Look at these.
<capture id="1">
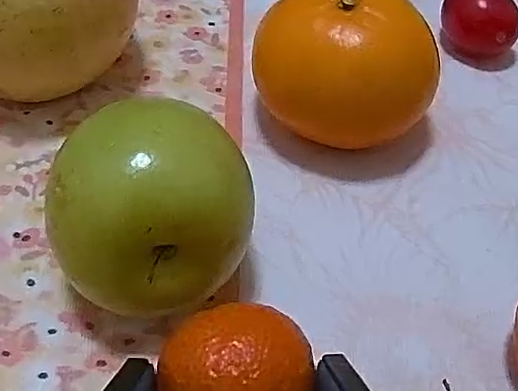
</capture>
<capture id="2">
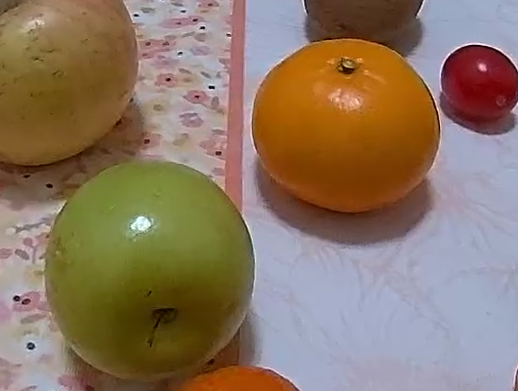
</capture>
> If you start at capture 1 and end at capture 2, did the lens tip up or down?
up
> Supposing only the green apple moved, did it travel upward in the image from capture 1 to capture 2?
no
